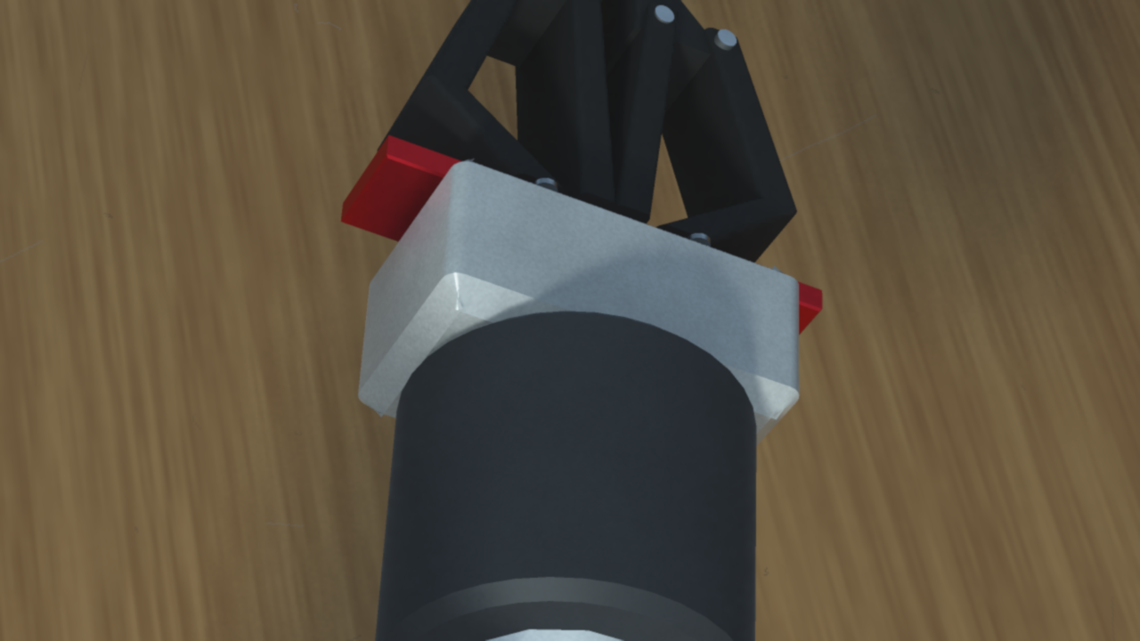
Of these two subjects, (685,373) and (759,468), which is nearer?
(685,373)

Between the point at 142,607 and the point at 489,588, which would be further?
the point at 142,607

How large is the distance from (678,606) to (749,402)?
63 millimetres

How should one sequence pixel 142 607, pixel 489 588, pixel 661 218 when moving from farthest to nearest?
1. pixel 661 218
2. pixel 142 607
3. pixel 489 588

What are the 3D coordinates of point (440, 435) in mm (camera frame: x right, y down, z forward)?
(-24, 21, 608)

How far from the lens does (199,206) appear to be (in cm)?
106.4

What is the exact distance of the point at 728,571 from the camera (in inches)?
23.48

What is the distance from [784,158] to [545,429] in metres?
0.488

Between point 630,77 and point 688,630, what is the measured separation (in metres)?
0.152

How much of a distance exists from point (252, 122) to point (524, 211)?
1.515 ft

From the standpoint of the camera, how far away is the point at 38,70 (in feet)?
3.609

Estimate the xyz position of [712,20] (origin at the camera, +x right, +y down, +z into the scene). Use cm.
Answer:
(4.8, -10.1, 111.2)

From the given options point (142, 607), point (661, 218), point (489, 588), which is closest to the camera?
point (489, 588)

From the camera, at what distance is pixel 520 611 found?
58.0cm

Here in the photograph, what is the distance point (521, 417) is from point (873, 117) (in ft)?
1.653

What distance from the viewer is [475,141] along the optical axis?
0.659 meters

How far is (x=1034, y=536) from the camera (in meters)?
0.984

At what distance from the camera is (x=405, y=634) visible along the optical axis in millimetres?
589

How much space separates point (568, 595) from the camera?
0.577 m

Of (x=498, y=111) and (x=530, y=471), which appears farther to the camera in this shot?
(x=498, y=111)

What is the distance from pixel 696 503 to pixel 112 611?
0.408 m

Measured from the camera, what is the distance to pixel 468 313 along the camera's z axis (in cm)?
62.1

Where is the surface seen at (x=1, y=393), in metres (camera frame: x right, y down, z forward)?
(-0.175, 0.022, 1.019)
